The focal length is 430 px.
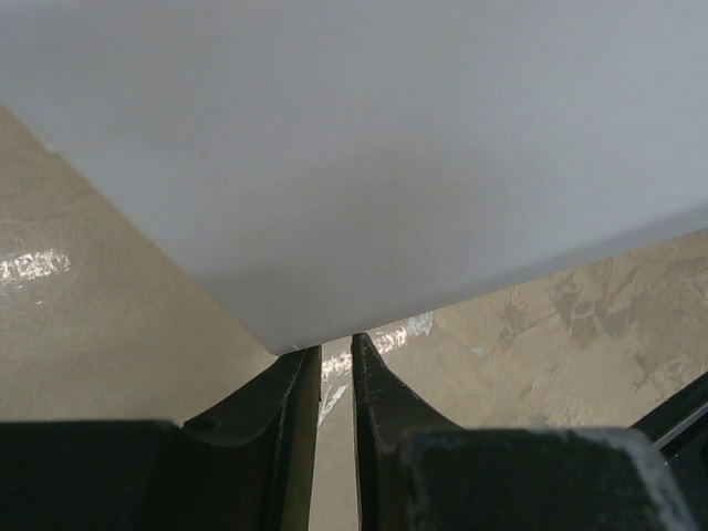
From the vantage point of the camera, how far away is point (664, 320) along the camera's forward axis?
355mm

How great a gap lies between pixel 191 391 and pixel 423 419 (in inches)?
6.37

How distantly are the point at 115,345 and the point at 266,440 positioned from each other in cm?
16.6

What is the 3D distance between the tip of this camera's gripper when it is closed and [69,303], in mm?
127

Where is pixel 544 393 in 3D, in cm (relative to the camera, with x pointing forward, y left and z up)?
(29.6, -12.7, -8.6)

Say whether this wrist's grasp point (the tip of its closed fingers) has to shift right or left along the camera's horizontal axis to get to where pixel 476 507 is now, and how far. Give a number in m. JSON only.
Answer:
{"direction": "right", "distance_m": 0.016}

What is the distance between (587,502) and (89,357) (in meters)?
0.211

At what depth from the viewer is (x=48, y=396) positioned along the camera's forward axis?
0.182 m

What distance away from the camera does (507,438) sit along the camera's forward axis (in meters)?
0.033

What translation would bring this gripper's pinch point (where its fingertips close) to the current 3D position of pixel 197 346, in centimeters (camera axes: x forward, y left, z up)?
(6.0, 7.1, -1.3)

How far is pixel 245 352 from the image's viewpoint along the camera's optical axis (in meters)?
0.217

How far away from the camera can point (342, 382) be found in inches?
9.32

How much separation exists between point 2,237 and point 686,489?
470mm

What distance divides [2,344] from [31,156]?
81 mm

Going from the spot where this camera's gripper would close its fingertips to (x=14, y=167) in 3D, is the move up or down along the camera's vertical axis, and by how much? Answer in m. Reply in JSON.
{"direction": "up", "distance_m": 0.068}

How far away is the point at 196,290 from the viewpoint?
20.9 cm

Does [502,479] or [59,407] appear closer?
[502,479]

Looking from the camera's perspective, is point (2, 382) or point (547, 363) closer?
point (2, 382)

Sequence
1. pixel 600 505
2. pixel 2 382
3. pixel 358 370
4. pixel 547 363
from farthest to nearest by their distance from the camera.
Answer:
pixel 547 363 > pixel 2 382 > pixel 358 370 > pixel 600 505

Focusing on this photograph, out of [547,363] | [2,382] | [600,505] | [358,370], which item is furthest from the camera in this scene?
[547,363]

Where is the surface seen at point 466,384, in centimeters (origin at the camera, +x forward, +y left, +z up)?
(27.0, -6.6, -7.2)

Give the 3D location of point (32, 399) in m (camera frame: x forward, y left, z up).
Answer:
(0.180, 0.139, -0.055)

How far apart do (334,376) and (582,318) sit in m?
0.196

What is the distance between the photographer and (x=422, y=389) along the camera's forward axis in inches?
10.12

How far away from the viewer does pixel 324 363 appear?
0.766 feet

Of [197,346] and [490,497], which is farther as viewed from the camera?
[197,346]

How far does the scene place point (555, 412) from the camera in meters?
0.300
